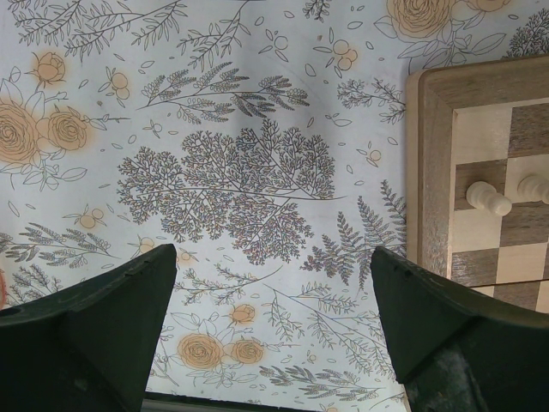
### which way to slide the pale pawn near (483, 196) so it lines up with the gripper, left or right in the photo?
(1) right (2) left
(2) left

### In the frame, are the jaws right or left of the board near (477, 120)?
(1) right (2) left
(2) left

